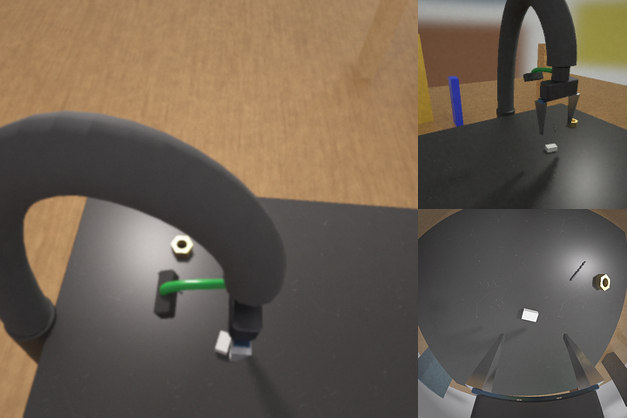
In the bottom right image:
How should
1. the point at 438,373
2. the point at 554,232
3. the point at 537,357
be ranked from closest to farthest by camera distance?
the point at 554,232 < the point at 537,357 < the point at 438,373

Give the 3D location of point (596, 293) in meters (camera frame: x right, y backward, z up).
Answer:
(0.203, -0.201, 0.054)

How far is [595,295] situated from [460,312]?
0.380 m

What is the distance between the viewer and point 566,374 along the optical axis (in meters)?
0.347

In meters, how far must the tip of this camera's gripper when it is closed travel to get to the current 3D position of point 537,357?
0.172

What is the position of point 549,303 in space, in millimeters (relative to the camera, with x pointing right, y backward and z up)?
(64, -217, 23)

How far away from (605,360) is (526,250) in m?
2.698

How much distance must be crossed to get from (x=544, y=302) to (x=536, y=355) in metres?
0.175

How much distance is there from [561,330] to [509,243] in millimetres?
255

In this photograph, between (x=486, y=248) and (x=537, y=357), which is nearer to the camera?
(x=486, y=248)

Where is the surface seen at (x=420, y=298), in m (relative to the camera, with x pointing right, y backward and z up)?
(-0.412, -0.216, 0.058)

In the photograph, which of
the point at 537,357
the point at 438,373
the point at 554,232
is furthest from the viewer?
the point at 438,373

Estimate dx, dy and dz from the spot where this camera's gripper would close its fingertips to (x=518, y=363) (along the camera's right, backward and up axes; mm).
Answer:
(-35, -146, -139)

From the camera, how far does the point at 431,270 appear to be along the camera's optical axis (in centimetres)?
18.0

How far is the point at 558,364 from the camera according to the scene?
0.309 metres

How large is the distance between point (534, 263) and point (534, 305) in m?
0.098

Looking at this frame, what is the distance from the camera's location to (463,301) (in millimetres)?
220

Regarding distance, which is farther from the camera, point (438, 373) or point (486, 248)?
point (438, 373)

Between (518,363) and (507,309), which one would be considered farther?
(518,363)

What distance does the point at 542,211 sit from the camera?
0.126 meters

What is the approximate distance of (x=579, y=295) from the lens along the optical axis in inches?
8.12

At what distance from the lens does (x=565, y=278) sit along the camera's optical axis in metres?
0.192

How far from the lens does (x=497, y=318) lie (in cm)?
23.6

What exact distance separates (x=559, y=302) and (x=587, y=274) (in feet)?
0.352

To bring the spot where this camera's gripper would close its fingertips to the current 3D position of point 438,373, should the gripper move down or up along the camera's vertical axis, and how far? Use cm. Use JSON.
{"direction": "down", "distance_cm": 88.4}

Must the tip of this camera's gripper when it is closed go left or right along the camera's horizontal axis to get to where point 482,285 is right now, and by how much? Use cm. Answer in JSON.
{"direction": "left", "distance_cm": 11.5}

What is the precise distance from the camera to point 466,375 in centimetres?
38.6
